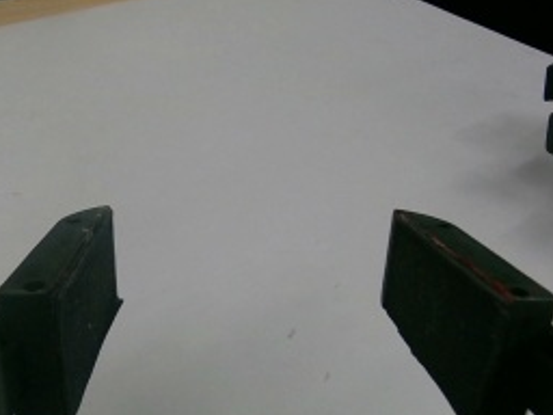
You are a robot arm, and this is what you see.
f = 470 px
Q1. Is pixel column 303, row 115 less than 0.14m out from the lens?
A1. No

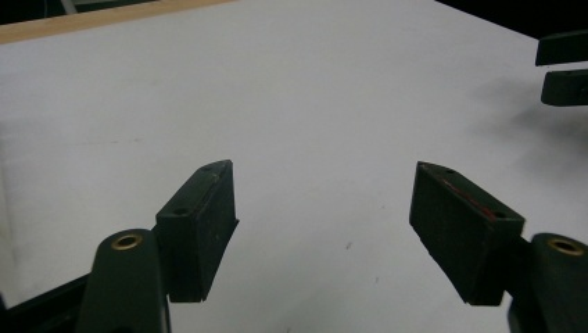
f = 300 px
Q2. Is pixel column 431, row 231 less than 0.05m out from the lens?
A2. No

